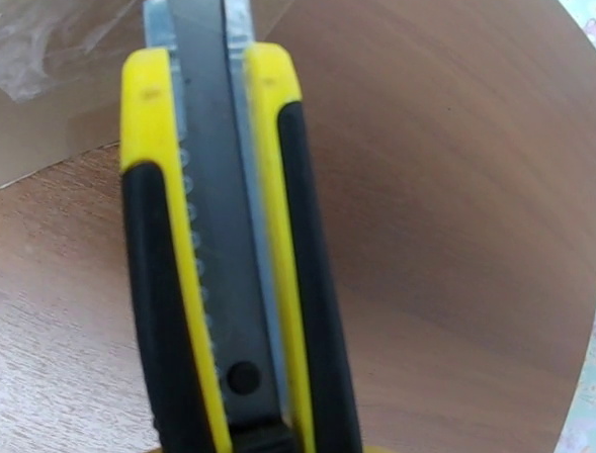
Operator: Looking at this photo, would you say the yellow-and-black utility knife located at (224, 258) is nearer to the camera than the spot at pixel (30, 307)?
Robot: yes
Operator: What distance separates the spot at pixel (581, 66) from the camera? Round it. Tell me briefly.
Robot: Its depth is about 0.43 metres.
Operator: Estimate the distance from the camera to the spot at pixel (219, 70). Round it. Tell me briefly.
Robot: It's about 0.06 metres away.
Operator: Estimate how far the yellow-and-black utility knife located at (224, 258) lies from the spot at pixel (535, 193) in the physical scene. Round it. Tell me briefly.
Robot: Estimated: 0.37 metres.
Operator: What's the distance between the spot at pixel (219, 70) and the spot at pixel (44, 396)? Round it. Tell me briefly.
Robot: It comes to 0.21 metres.
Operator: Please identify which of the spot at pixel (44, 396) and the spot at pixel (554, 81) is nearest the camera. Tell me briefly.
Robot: The spot at pixel (44, 396), I think.
